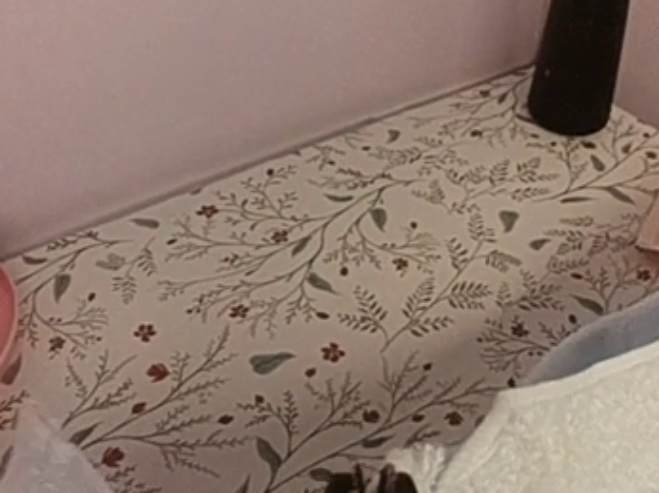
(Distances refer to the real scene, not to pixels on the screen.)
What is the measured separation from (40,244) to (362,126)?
353 mm

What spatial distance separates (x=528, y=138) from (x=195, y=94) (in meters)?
0.35

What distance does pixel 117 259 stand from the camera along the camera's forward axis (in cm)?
53.6

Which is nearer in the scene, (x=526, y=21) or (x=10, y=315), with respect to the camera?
(x=10, y=315)

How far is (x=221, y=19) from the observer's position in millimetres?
544

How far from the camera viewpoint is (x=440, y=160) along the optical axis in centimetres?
64.4

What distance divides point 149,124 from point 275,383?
0.876 feet

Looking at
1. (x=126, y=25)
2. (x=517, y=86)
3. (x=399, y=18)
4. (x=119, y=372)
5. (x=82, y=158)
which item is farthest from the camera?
(x=517, y=86)

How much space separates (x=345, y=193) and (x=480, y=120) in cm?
20.0

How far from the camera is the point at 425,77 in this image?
0.73m

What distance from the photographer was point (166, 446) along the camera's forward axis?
408 millimetres

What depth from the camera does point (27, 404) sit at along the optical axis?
425mm

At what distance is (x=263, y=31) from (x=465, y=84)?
298mm

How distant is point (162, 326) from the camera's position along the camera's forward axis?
48.3 cm

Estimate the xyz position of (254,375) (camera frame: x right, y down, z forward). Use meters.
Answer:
(-0.053, 0.092, 0.452)

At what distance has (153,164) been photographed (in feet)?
1.94

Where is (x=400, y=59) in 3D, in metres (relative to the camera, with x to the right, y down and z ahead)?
(0.079, -0.207, 0.696)

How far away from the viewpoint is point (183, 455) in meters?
0.40

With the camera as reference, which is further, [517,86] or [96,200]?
[517,86]

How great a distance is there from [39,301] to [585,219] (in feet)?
1.60

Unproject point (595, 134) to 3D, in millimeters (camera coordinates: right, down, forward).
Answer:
(300, -123, 682)

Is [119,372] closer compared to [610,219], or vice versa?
[119,372]

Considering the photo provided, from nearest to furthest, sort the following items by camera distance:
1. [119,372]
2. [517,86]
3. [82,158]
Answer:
[119,372], [82,158], [517,86]
